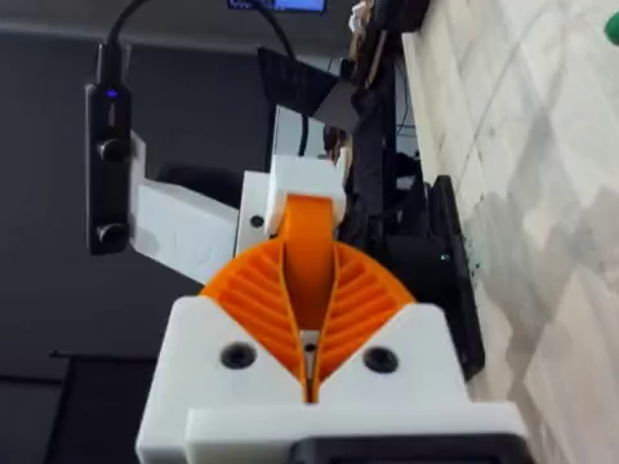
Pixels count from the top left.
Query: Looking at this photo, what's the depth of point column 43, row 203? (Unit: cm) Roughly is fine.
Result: 260
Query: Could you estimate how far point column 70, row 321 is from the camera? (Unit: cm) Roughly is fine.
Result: 232
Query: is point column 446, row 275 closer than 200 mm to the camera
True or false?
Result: false
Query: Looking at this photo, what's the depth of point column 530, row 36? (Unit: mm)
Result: 346
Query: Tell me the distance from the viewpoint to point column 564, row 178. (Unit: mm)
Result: 294
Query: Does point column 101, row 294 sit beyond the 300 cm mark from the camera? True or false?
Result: false
